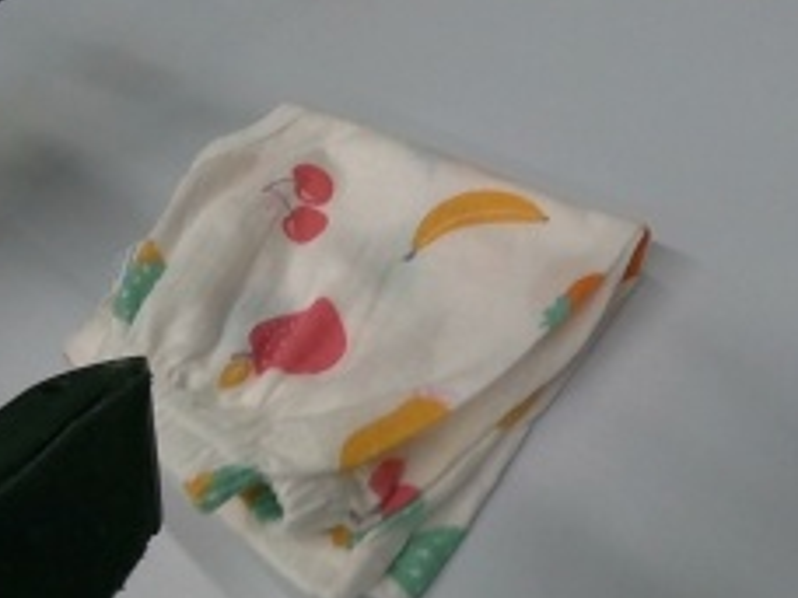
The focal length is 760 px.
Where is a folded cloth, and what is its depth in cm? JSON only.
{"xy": [365, 340], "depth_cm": 22.7}
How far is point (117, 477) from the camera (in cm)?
7.8
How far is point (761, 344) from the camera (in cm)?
20.8
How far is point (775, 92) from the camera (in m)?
0.265
